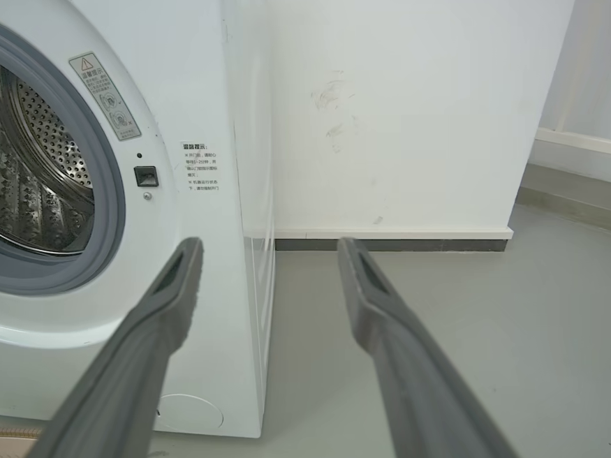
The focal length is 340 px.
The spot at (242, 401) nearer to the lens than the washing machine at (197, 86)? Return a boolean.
False

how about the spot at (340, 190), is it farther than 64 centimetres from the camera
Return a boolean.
True

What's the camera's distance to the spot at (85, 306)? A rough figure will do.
About 43 centimetres.

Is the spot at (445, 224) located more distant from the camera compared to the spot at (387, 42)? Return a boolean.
True

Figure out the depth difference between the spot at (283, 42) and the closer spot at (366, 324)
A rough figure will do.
About 71 centimetres.

